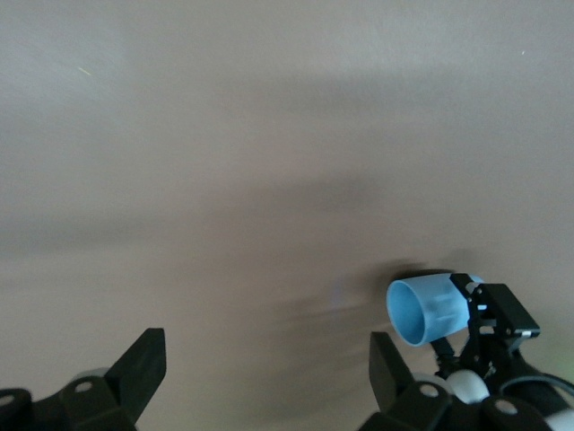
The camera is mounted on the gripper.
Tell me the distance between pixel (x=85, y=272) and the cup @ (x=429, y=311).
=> 369 mm
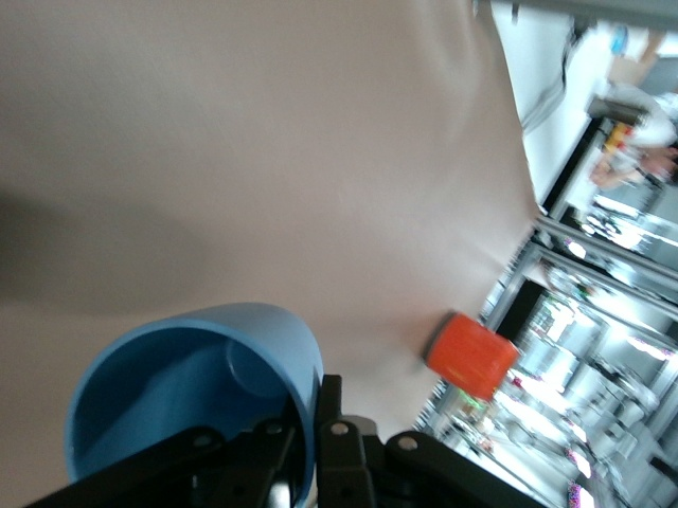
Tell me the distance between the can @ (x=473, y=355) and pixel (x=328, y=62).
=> 890 mm
